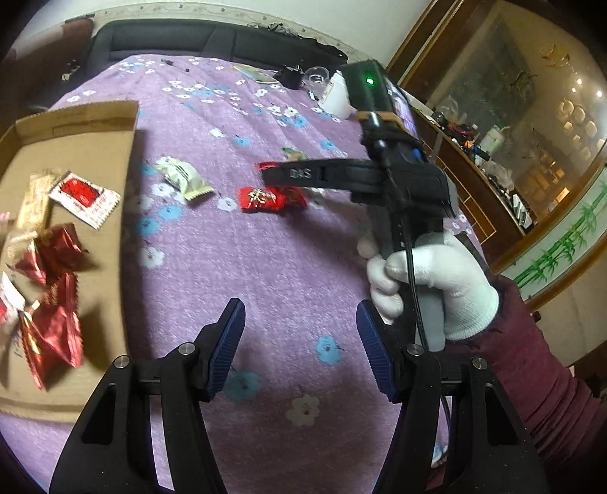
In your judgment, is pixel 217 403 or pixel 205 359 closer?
pixel 205 359

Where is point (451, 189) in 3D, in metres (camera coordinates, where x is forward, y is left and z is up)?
(0.105, -0.082, 0.032)

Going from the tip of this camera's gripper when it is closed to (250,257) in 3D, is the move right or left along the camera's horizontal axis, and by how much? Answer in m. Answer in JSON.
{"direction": "left", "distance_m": 0.040}

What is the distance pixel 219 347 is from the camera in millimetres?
79

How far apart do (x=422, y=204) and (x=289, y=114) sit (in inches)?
13.50

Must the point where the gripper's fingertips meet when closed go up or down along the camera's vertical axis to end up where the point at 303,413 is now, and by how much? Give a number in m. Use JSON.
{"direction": "down", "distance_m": 0.076}

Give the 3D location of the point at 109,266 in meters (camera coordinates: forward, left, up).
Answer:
(0.125, 0.136, -0.013)

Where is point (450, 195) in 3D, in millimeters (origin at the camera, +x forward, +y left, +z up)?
(102, -78, 28)

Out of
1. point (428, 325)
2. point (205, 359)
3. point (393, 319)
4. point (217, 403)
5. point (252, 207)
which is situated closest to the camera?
point (205, 359)

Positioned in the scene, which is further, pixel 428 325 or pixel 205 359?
pixel 428 325

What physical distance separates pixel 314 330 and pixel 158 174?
0.204 meters

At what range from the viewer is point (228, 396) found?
0.118 meters

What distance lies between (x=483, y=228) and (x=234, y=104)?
107.6cm

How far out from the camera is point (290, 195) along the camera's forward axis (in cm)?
23.1

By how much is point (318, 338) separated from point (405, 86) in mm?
1678

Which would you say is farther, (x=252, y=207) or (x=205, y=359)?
(x=252, y=207)

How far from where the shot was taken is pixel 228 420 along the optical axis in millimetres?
108

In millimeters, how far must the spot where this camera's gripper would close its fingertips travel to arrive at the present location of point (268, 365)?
49

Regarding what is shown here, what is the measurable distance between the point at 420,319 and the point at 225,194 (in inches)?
7.70

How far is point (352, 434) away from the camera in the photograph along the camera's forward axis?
128 mm

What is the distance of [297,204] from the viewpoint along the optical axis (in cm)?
24.0

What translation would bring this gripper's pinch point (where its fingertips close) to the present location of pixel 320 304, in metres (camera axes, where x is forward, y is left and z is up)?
(0.057, -0.017, -0.011)

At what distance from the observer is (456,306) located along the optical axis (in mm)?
130

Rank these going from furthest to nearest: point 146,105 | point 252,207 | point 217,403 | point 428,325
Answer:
1. point 146,105
2. point 252,207
3. point 428,325
4. point 217,403

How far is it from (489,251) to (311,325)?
1052 millimetres

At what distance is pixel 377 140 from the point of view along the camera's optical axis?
12.5cm

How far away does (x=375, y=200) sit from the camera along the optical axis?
131mm
